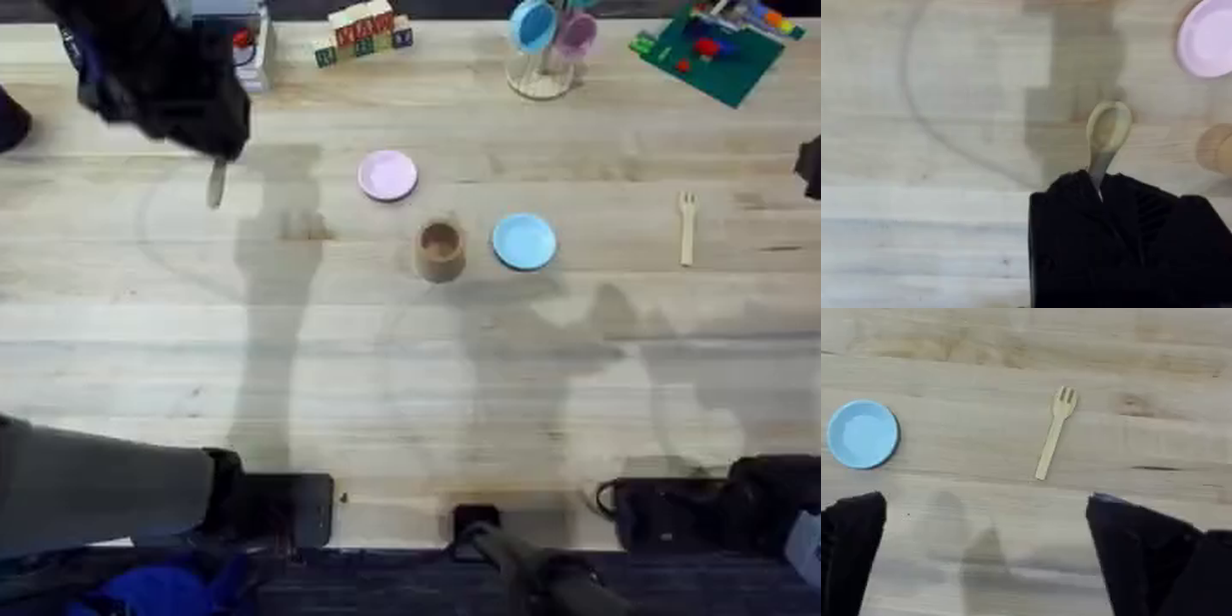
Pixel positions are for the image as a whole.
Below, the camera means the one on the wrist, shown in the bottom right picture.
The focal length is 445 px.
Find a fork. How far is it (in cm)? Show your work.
Position in the image: (1056, 431)
Opposite edges: (1046, 476), (1068, 388)
Apparent span = sqrt((1068 - 1046)**2 + (476 - 388)**2) = 91 px
Real span ~ 10.5 cm
Distance = focal length * real span / apparent span = 445 * 10.5 / 91 = 51.3 cm
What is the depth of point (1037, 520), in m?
0.481
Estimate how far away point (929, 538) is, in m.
0.481
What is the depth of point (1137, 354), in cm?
51.4
